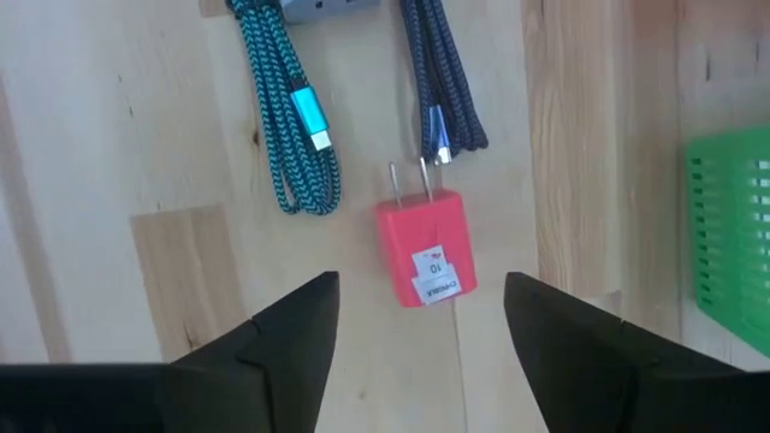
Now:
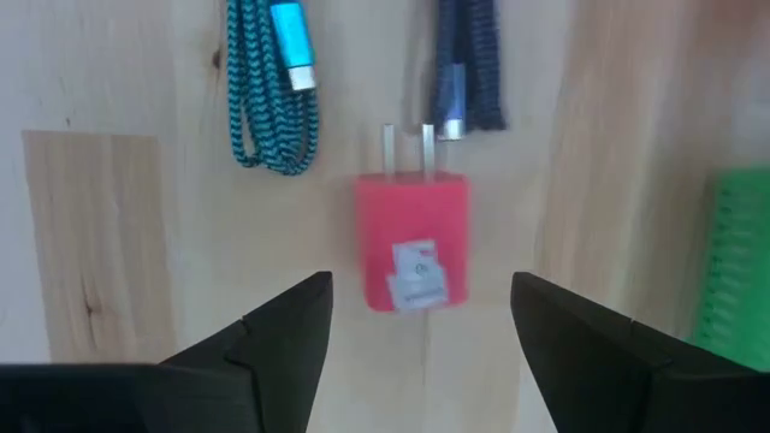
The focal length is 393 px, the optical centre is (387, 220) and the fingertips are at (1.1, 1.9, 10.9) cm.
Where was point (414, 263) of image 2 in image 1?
[428, 265]
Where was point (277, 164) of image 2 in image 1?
[313, 208]
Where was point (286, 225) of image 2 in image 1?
[327, 253]
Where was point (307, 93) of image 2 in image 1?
[326, 149]
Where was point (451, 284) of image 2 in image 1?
[461, 277]
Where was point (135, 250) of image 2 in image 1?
[218, 293]
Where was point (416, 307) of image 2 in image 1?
[438, 299]
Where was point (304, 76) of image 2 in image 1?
[323, 138]
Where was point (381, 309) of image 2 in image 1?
[412, 306]
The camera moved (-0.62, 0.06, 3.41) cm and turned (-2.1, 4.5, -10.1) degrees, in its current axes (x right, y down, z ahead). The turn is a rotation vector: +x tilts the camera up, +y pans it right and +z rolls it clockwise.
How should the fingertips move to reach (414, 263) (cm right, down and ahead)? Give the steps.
Same point in image 1: (428, 265)
Lens distortion: small
Without the rotation = (428, 265) rotated by (2.1, -4.5, 10.1) degrees = (390, 254)
Parallax in x = 390 - 414 = -24 px
Pixels from centre = 390 - 387 = 3 px
Depth = (focal length * move right - pixels from centre * move ahead) / parallax = (393 * (-0.62) - 3 * 3.41) / (-24) = (-243.66 - 10.23) / (-24) = -253.89 / (-24) = 10.6 cm
Right of the camera = (x - centre x) * depth / focal length = (414 - 387) * 10.6 / 393 = 0.7 cm
Down from the camera = (y - centre y) * depth / focal length = (263 - 220) * 10.6 / 393 = 1.2 cm
Offset = (right, down, depth) - fingertips = (0.7, 1.2, 10.6) - (1.1, 1.9, 10.9) = (-0.4, -0.7, -0.3) cm
Between the fingers? yes
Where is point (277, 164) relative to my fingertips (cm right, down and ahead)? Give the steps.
Same point in image 1: (313, 208)
Lens distortion: small, but there's too little parallax to triangulate reliably
Depth by eye: about 11.9 cm
Right of the camera = (x - centre x) * depth / focal length = (277 - 387) * 11.9 / 393 = -3.3 cm
Down from the camera = (y - centre y) * depth / focal length = (164 - 220) * 11.9 / 393 = -1.7 cm
Offset = (right, down, depth) - fingertips = (-3.3, -1.7, 11.9) - (1.1, 1.9, 10.9) = (-4.4, -3.6, 1.0) cm
Between the fingers? no
